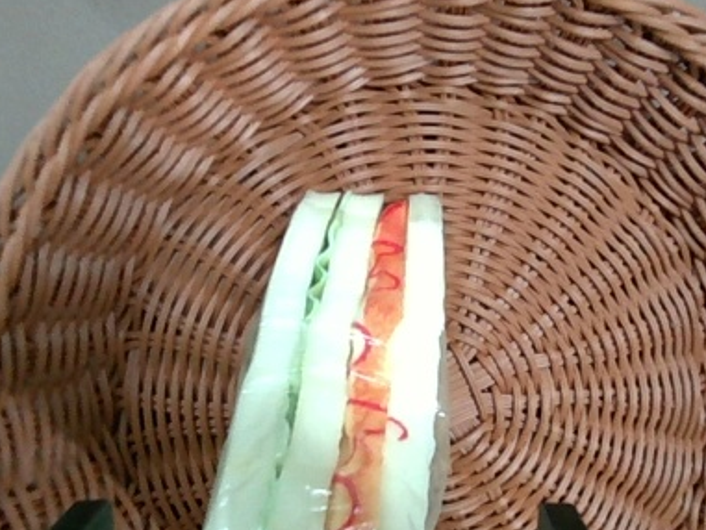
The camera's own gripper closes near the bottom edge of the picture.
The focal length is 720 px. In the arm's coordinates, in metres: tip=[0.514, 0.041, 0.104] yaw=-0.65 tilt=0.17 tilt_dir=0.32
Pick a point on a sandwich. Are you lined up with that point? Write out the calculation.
Sandwich: at (336, 449)
Spot straight below the gripper: (331, 514)
Gap right in the image: about 0.002 m
Gap up in the image: about 0.013 m
Image right, in the arm's axes = (cos(yaw), sin(yaw)) = (cos(-0.65), sin(-0.65)) = (0.796, -0.605)
Image up, in the arm's axes = (-sin(yaw), cos(yaw)) = (0.605, 0.796)
Move = gap right * image right + gap up * image up = 0.002 * (0.796, -0.605) + 0.013 * (0.605, 0.796) = (0.009, 0.009) m
New position = tip + move = (0.514, 0.041) + (0.009, 0.009) = (0.523, 0.050) m
Distance to move = sqrt(0.009^2 + 0.009^2) = 0.013 m
Lined up (within 0.02 m)? 0.013 < 0.02, so yes
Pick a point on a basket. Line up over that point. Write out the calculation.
Basket: at (660, 217)
Spot straight below the gripper: (331, 514)
Gap right in the image: about 0.124 m
Gap up in the image: about 0.074 m
Image right, in the arm's axes = (cos(yaw), sin(yaw)) = (cos(-0.65), sin(-0.65)) = (0.796, -0.605)
Image up, in the arm's axes = (-sin(yaw), cos(yaw)) = (0.605, 0.796)
Move = gap right * image right + gap up * image up = 0.124 * (0.796, -0.605) + 0.074 * (0.605, 0.796) = (0.143, -0.016) m
New position = tip + move = (0.514, 0.041) + (0.143, -0.016) = (0.657, 0.025) m
Distance to move = sqrt(0.143^2 + (-0.016)^2) = 0.144 m
Lined up before moving (within 0.02 m)? 0.144 >= 0.02, so no
